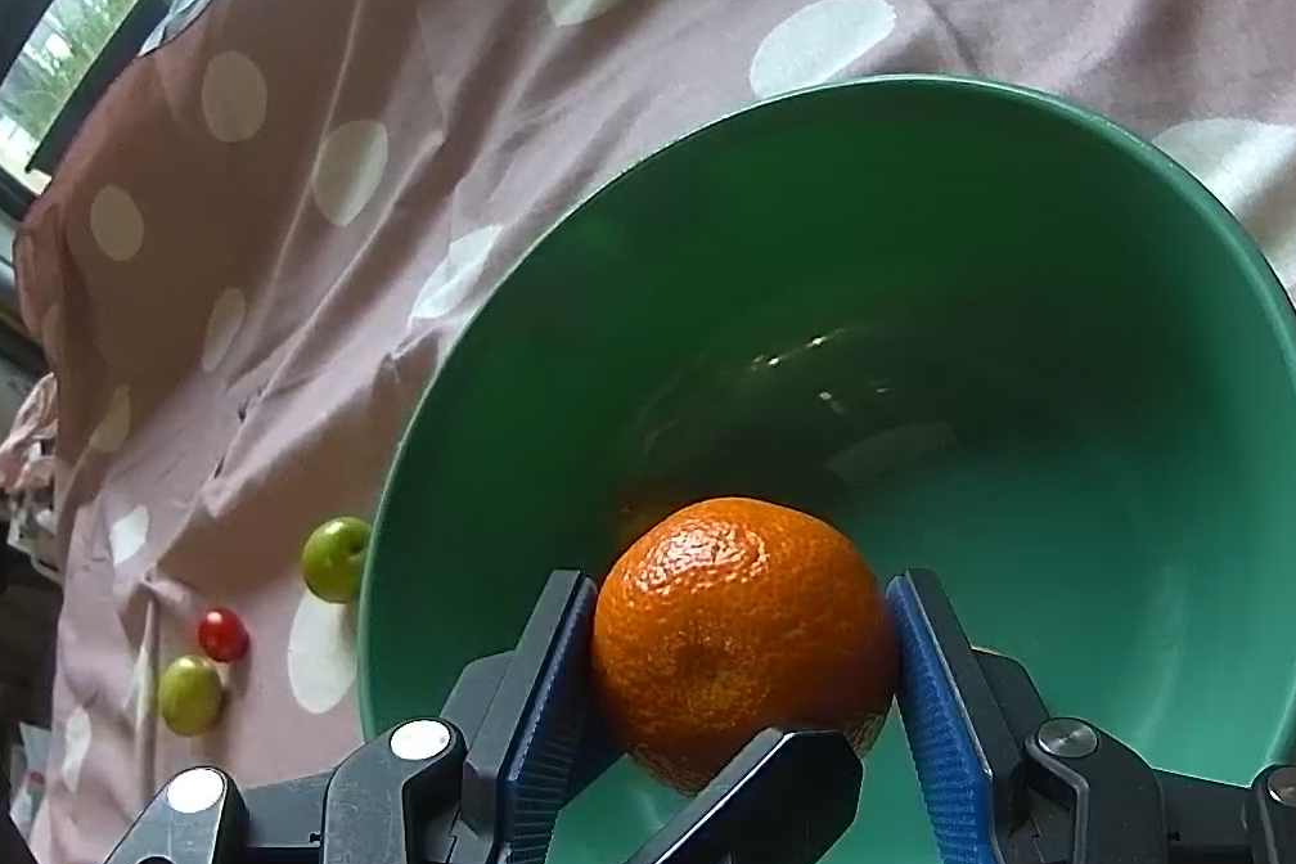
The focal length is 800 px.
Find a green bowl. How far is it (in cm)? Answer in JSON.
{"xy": [1254, 328], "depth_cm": 10.7}
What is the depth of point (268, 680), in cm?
31.5
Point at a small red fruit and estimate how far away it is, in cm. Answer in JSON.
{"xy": [221, 633], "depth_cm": 32.5}
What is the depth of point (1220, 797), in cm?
6.9
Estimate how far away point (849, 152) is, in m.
0.184
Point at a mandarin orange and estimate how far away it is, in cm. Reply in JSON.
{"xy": [739, 643], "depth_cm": 9.6}
